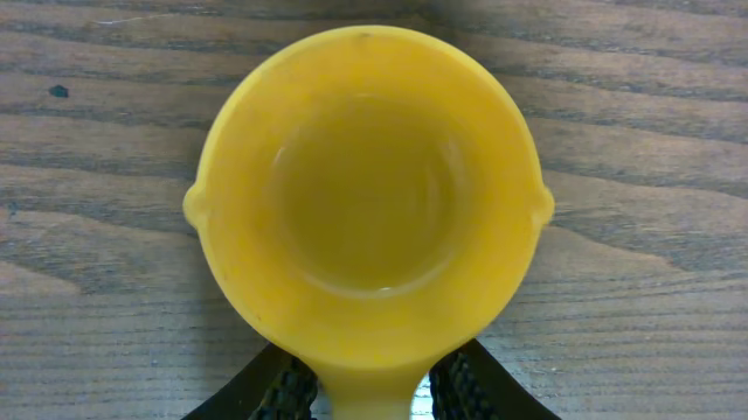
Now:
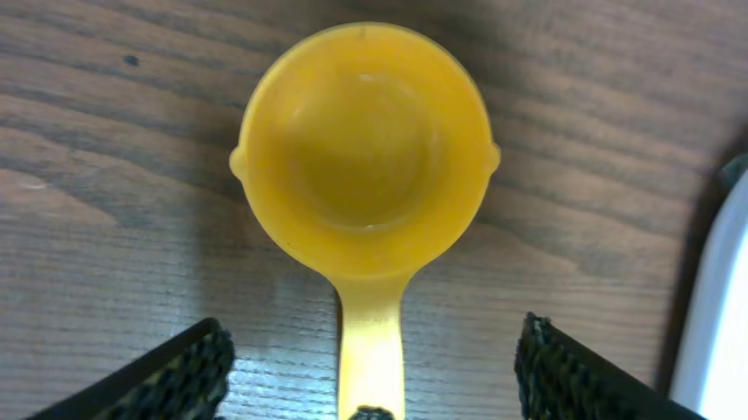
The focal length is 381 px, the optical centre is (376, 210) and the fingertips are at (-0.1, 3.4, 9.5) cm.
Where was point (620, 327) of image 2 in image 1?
[739, 332]
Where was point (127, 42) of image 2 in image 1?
[51, 70]
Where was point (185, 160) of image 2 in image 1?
[146, 203]
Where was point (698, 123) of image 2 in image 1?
out of view
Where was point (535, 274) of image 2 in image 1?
[612, 279]
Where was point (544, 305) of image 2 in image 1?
[628, 317]
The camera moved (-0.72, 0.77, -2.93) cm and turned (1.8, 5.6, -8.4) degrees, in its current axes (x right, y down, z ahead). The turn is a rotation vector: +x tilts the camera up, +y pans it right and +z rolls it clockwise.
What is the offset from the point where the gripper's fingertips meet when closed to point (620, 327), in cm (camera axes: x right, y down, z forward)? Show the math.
Match in image 1: (739, 332)
Lens distortion: small
Corrected for the turn = (739, 332) rotated by (-1.8, -5.6, 8.4) degrees = (657, 381)
Disparity in y = 381 - 327 = 54 px
Pixels from centre = 381 - 210 = 171 px
Depth = (focal length × move down - pixels from centre × move ahead) / disparity = (381 × 0.77 - 171 × (-2.93)) / 54 = (293.37 - (-501.03)) / 54 = 794.4 / 54 = 14.7 cm
Right of the camera = (x - centre x) × depth / focal length = (620 - 376) × 14.7 / 381 = 9.4 cm
Down from the camera = (y - centre y) × depth / focal length = (327 - 210) × 14.7 / 381 = 4.5 cm
Offset = (right, down, depth) - fingertips = (9.4, 4.5, 14.7) - (-0.1, 3.4, 9.5) = (9.5, 1.1, 5.2) cm
Between the fingers? no
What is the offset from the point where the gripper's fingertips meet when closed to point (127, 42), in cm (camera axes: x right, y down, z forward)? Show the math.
Match in image 1: (51, 70)
Lens distortion: small
Corrected for the turn = (51, 70) rotated by (-1.8, -5.6, 8.4) degrees = (12, 19)
Disparity in x = 12 - 127 = -115 px
Pixels from centre = 12 - 376 = -364 px
Depth = (focal length × move right - pixels from centre × move ahead) / disparity = (381 × (-0.72) - (-364) × (-2.93)) / (-115) = (-274.32 - 1066.52) / (-115) = -1340.84 / (-115) = 11.7 cm
Right of the camera = (x - centre x) × depth / focal length = (127 - 376) × 11.7 / 381 = -7.6 cm
Down from the camera = (y - centre y) × depth / focal length = (42 - 210) × 11.7 / 381 = -5.2 cm
Offset = (right, down, depth) - fingertips = (-7.6, -5.2, 11.7) - (-0.1, 3.4, 9.5) = (-7.5, -8.6, 2.2) cm
Between the fingers? no
